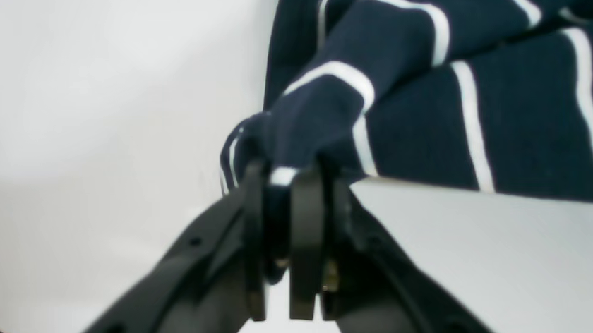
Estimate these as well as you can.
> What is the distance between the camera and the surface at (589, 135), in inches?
Roughly 5.9 in from the viewpoint.
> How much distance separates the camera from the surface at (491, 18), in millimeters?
Maybe 150 mm.
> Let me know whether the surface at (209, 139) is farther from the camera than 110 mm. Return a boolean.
true
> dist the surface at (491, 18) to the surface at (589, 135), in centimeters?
I get 5.9 cm.
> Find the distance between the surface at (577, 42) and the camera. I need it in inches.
It's roughly 5.8 in from the lens.
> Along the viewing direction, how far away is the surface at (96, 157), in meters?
Its depth is about 0.204 m.
